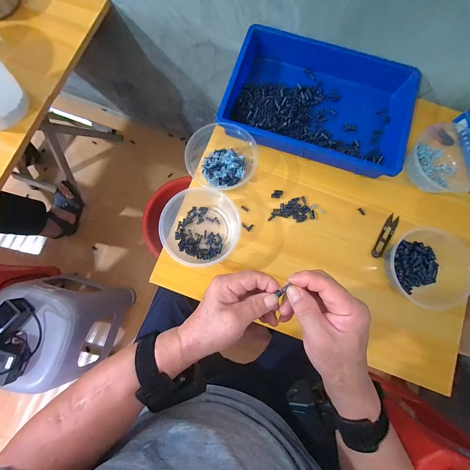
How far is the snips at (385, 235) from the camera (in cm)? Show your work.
Opposite edges: (394, 214), (372, 257)
Physical span ≈ 9.7 cm
Span in pixels = √((394 - 372)² + (257 - 214)²) = 48 px
Focal length ≈ 230 px
Distance = focal length × physical span / span in pixels = 230 × 9.7 / 48 = 46.5 cm
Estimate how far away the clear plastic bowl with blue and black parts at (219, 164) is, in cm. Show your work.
Opposite edges: (184, 156), (258, 156)
Physical span ≈ 14.7 cm
Span in pixels = 258 - 184 = 74 px
Distance = focal length × physical span / span in pixels = 230 × 14.7 / 74 = 45.7 cm
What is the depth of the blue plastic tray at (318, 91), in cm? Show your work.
Opposite edges: (230, 77), (411, 127)
Physical span ≈ 39.5 cm
Span in pixels = √((411 - 230)² + (127 - 77)²) = 188 px
Distance = focal length × physical span / span in pixels = 230 × 39.5 / 188 = 48.3 cm
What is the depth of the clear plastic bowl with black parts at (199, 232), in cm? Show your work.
Opposite edges: (158, 227), (241, 227)
Physical span ≈ 15.8 cm
Span in pixels = 241 - 158 = 83 px
Distance = focal length × physical span / span in pixels = 230 × 15.8 / 83 = 43.8 cm
